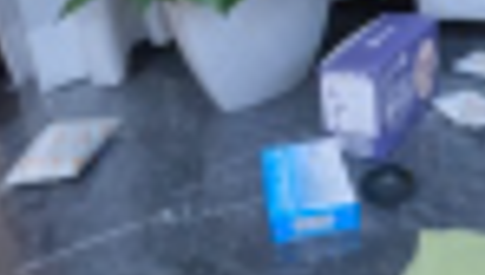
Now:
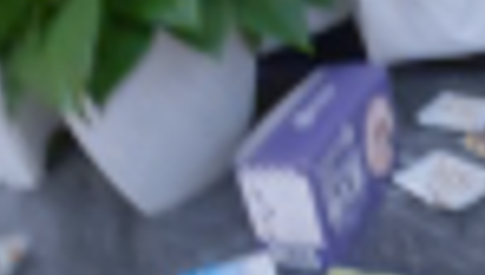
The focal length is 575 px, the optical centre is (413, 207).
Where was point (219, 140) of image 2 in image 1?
[295, 59]
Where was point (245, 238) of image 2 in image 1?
[312, 131]
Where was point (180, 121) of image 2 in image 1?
[268, 38]
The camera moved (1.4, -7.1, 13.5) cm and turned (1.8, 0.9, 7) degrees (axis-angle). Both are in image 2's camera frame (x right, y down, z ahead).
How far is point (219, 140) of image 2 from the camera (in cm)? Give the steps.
Same point in image 1: (295, 59)
Lens distortion: too large to triangulate
Estimated depth ≈ 52.9 cm
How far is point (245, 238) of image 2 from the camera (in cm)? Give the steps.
Same point in image 1: (312, 131)
Lens distortion: too large to triangulate
Estimated depth ≈ 46.9 cm
